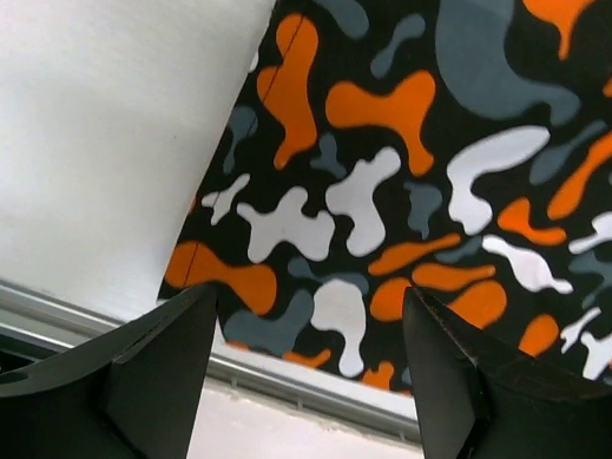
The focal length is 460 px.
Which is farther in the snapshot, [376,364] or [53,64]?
[376,364]

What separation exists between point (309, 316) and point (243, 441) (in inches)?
6.59

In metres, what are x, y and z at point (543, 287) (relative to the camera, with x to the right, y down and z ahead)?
(0.128, 0.031, 0.244)

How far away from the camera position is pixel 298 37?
175 mm

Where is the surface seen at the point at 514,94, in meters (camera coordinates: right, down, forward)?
(0.085, -0.054, 0.185)

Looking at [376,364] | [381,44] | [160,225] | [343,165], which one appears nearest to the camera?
[381,44]

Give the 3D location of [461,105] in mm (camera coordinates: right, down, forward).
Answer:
(63, -50, 187)

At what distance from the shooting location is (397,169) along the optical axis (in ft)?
0.64

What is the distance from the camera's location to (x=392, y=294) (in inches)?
9.67

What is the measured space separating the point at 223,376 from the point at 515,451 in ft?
0.92

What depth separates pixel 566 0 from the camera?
6.47 inches

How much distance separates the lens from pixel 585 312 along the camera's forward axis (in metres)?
0.25

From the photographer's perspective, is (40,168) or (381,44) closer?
(381,44)

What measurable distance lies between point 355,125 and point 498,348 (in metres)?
0.12

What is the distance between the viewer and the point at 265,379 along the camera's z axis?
12.43 inches

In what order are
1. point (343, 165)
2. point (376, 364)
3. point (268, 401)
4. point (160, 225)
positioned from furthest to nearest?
point (268, 401)
point (376, 364)
point (160, 225)
point (343, 165)

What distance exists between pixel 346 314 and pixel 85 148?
15.1 centimetres

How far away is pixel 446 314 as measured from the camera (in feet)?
0.37

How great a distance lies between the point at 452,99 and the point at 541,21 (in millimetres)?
41

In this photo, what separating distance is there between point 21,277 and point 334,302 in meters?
0.17

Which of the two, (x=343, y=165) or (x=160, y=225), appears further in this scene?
(x=160, y=225)

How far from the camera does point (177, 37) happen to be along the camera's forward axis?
0.591 ft

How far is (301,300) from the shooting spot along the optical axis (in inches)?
9.64
